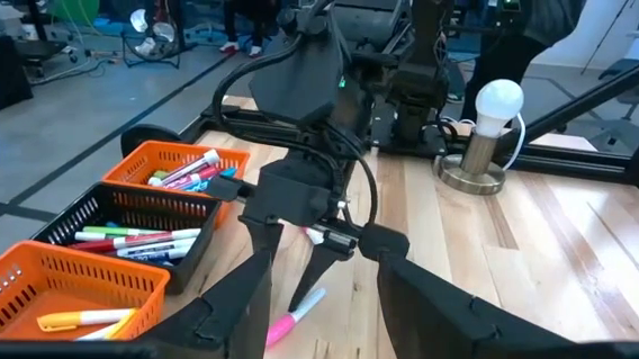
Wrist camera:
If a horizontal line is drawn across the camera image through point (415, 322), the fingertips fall above it.
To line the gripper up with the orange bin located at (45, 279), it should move 0.248 meters left and 0.128 meters down.
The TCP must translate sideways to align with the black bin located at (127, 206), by 0.207 meters left.
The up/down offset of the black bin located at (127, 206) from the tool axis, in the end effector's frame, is 0.091 meters down.
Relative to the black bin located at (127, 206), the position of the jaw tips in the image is lower.
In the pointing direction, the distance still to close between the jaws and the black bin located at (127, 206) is 0.305 meters.
